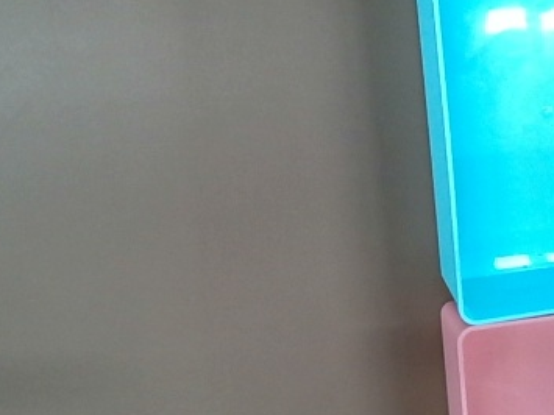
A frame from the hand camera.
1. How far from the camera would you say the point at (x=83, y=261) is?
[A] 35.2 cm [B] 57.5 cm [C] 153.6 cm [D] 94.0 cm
B
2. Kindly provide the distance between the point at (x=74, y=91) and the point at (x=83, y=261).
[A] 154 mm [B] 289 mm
A
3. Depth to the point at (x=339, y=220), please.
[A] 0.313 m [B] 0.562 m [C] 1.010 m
B
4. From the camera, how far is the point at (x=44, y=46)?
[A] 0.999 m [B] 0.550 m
B
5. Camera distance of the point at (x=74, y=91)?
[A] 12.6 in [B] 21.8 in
B
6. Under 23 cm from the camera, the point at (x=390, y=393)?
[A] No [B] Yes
A
